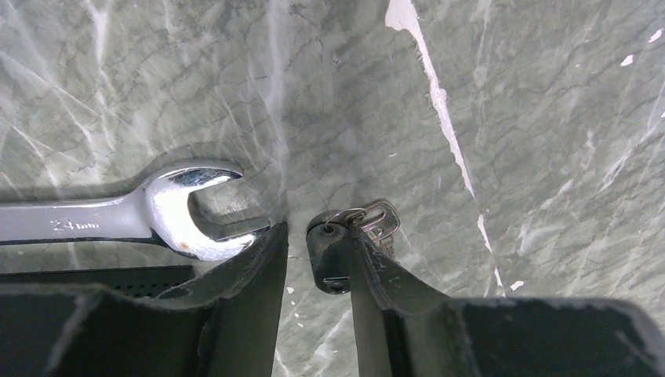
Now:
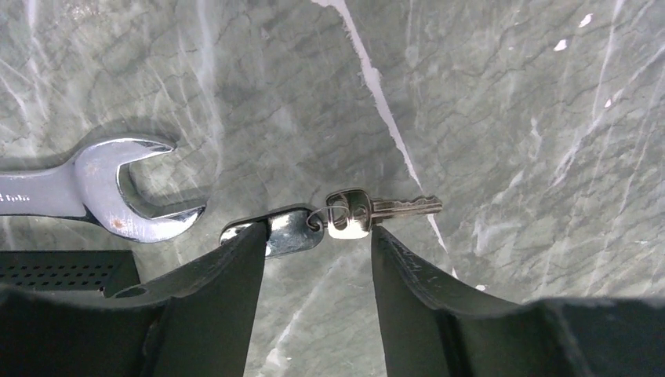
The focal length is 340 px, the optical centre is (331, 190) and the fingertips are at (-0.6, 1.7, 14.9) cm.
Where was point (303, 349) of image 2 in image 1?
[349, 342]
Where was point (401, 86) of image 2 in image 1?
[467, 105]
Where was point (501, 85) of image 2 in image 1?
[563, 100]
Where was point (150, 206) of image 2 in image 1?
[211, 225]
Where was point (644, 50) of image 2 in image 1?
out of view
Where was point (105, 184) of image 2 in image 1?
[174, 209]
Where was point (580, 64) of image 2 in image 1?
[644, 78]
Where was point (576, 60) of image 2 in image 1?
[641, 74]
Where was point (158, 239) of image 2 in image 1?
[222, 258]
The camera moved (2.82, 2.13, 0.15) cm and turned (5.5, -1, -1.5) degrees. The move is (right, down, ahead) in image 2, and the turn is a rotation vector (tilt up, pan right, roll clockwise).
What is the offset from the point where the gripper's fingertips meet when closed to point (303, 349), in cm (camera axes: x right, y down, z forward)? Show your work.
Same point in image 1: (349, 342)
Lens distortion: small
Corrected for the turn = (349, 342) rotated by (-5.5, 1, 1.5) degrees = (351, 384)
Shift in x = 351 - 303 = 48 px
Pixels from centre = 351 - 331 = 20 px
Depth = (focal length × move right - pixels from centre × move ahead) / shift = (340 × 2.82 - 20 × 0.15) / 48 = (958.8 - 3) / 48 = 955.8 / 48 = 19.9 cm
Right of the camera = (x - centre x) × depth / focal length = (303 - 331) × 19.9 / 340 = -1.6 cm
Down from the camera = (y - centre y) × depth / focal length = (349 - 190) × 19.9 / 340 = 9.3 cm
Offset = (right, down, depth) - fingertips = (-1.6, 9.3, 19.9) - (-0.6, 1.7, 14.9) = (-1.0, 7.6, 5.0) cm
Between the fingers? no
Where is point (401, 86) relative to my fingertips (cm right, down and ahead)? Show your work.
Same point in image 1: (467, 105)
Lens distortion: small
Corrected for the turn = (467, 105) rotated by (-5.5, 1, 1.5) degrees = (473, 142)
Shift in x = 473 - 401 = 72 px
Pixels from centre = 473 - 331 = 142 px
Depth = (focal length × move right - pixels from centre × move ahead) / shift = (340 × 2.82 - 142 × 0.15) / 72 = (958.8 - 21.3) / 72 = 937.5 / 72 = 13.0 cm
Right of the camera = (x - centre x) × depth / focal length = (401 - 331) × 13.0 / 340 = 2.7 cm
Down from the camera = (y - centre y) × depth / focal length = (86 - 190) × 13.0 / 340 = -4.0 cm
Offset = (right, down, depth) - fingertips = (2.7, -4.0, 13.0) - (-0.6, 1.7, 14.9) = (3.3, -5.7, -1.9) cm
Between the fingers? no
